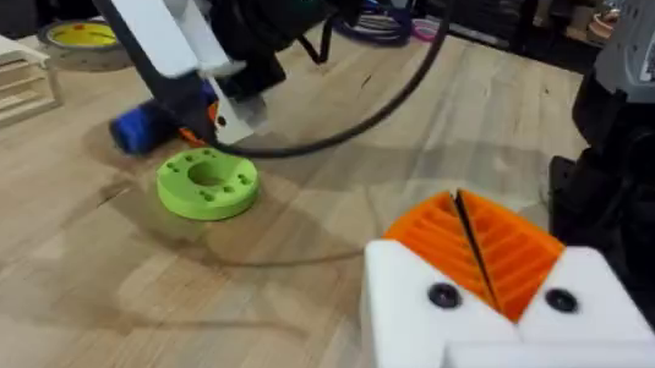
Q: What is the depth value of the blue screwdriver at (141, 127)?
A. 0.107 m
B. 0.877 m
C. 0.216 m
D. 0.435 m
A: D
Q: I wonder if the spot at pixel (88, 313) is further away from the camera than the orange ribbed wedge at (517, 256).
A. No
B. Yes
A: B
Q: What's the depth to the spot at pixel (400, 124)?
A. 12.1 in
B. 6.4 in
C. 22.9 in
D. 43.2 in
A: C
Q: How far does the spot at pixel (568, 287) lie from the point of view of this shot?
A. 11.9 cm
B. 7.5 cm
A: A
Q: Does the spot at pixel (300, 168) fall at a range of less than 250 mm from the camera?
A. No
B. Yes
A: A
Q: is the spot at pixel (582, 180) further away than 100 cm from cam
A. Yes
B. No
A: B
